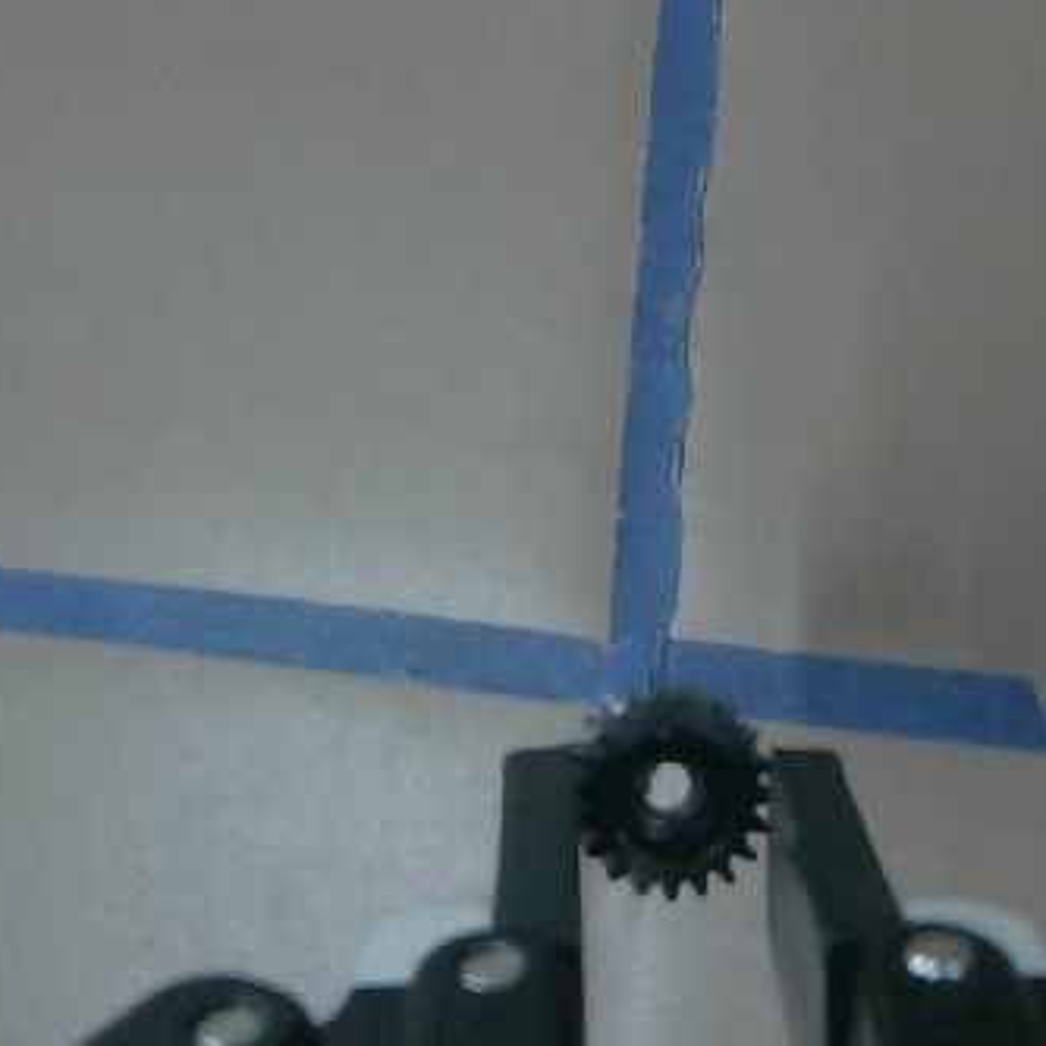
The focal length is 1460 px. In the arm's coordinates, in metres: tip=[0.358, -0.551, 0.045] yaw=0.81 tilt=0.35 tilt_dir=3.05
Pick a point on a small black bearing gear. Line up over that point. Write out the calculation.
Small black bearing gear: pixel (670, 789)
Going straight down, the gripper lands at: (669, 843)
Error right in the picture ≈ -0.001 m
Error up in the picture ≈ 0.005 m
Picture right, in the arm's axes = (cos(yaw), sin(yaw)) = (cos(0.81), sin(0.81)) = (0.689, 0.724)
Picture up, in the arm's axes = (-sin(yaw), cos(yaw)) = (-0.724, 0.689)
Move = error right × picture right + error up × picture up = -0.001 × (0.689, 0.724) + 0.005 × (-0.724, 0.689) = (-0.004, 0.003) m
Target = tip + move = (0.358, -0.551) + (-0.004, 0.003) = (0.354, -0.548) m
Distance to move = √((-0.004)² + 0.003²) = 0.005 m
Already lined up (within 0.02 m)? 0.005 < 0.02, so yes
